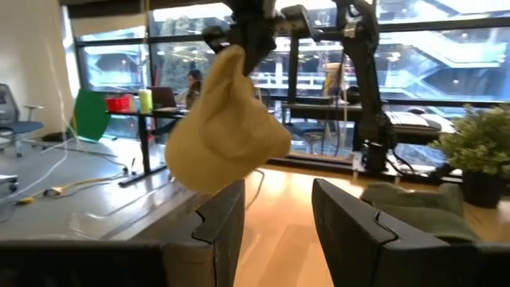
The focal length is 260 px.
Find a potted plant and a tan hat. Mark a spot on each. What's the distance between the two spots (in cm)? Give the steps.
Potted plant: at (475, 147), depth ≈ 51.5 cm
Tan hat: at (229, 135), depth ≈ 39.2 cm
Gap across the image ≈ 48.3 cm
Depth gap = 51.5 - 39.2 = 12.3 cm
Straight-line distance = sqrt(gap across the image^2 + depth gap^2) = sqrt(48.3^2 + 12.3^2) = 49.8 cm
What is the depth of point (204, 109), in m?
0.39
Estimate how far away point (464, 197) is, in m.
0.58
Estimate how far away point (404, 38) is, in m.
2.97
